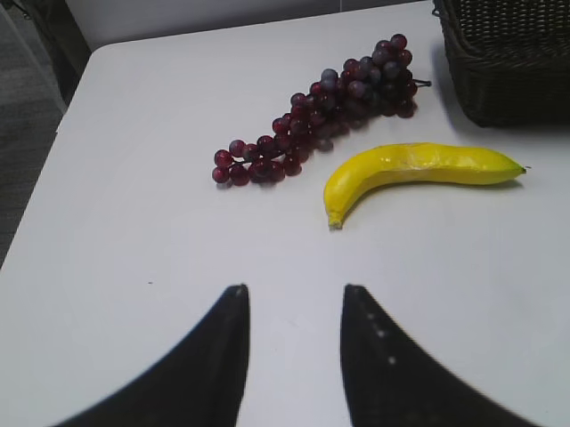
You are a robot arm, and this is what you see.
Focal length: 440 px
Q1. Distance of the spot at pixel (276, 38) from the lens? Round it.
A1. Around 23 inches

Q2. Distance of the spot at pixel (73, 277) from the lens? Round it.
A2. Around 16 inches

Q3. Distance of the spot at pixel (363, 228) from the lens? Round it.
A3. Around 15 inches

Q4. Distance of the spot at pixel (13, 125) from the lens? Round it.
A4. Around 69 inches

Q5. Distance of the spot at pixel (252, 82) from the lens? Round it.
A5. Around 21 inches

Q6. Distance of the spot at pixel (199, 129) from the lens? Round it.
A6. Around 20 inches

